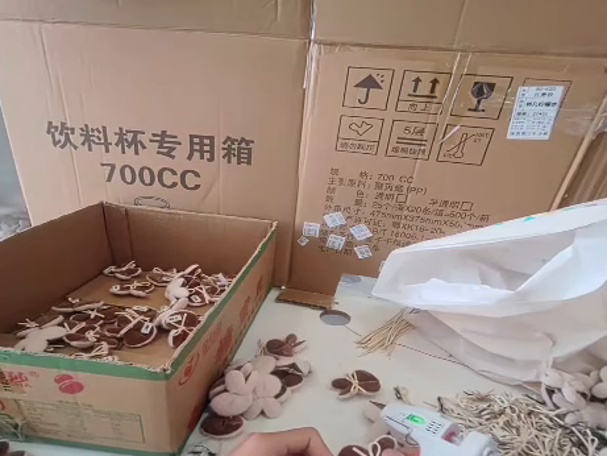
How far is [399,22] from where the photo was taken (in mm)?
530

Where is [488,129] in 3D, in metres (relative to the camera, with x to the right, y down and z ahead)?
(0.245, -0.171, 0.567)

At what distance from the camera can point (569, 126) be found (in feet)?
1.77

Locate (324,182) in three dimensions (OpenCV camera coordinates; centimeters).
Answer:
(3.2, -9.1, 65.4)

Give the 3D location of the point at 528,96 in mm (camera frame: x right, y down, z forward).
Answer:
(278, -213, 532)

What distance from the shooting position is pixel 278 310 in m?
0.68

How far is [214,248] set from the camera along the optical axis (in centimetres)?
69.9

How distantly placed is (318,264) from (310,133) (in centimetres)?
27.7

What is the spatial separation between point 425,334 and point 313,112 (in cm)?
47.0

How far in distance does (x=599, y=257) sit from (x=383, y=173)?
32.2 cm

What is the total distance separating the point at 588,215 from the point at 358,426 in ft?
1.25

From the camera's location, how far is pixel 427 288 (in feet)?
1.79

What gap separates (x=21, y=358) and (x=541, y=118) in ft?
2.13

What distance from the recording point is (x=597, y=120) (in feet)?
1.74

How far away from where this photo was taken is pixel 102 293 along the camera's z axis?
0.65 metres

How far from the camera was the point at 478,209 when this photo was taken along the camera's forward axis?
2.014 feet

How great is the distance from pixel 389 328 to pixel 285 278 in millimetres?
216

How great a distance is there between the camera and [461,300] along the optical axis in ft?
1.59
